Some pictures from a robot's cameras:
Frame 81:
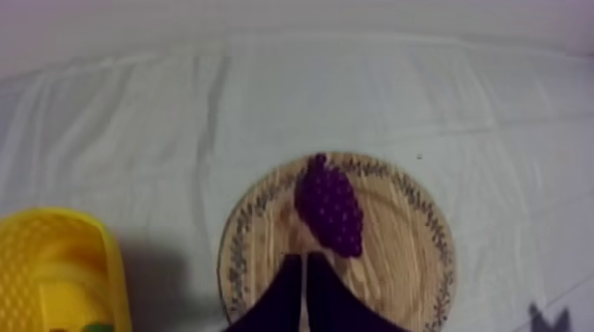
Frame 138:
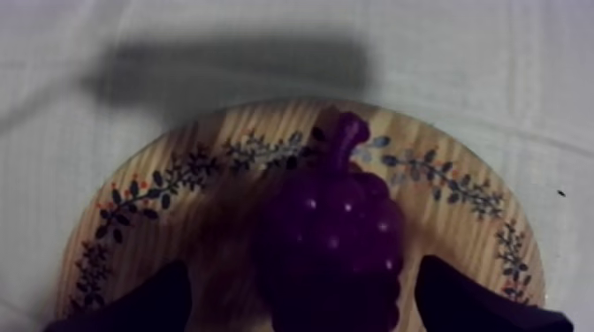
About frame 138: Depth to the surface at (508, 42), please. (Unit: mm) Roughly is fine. 184 mm
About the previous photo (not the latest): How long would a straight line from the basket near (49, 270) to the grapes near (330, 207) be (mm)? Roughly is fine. 410 mm
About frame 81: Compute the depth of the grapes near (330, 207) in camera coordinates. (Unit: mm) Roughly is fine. 455 mm
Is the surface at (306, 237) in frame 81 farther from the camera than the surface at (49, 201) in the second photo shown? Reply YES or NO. YES
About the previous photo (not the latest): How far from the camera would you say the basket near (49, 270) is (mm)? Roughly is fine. 372 mm
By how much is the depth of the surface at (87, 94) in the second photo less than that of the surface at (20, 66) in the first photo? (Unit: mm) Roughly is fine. 289 mm
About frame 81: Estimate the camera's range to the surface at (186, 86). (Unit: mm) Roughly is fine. 535 mm
